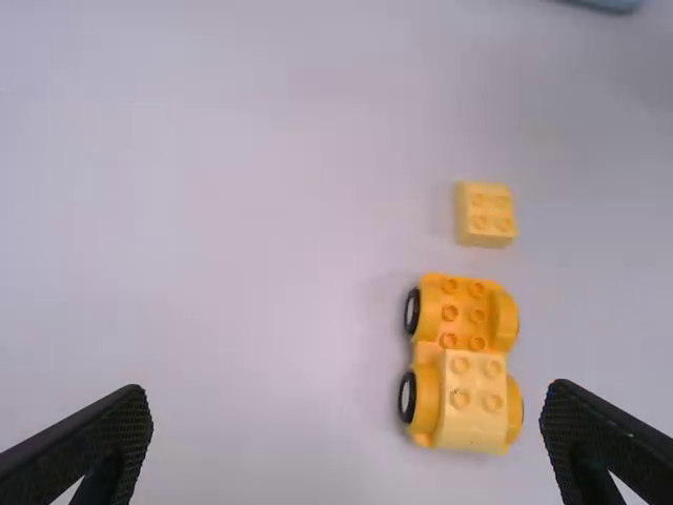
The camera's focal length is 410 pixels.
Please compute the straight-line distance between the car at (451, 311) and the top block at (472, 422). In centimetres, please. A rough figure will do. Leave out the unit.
6

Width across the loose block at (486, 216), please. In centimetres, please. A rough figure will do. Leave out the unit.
4

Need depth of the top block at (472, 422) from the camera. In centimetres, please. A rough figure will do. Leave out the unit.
19

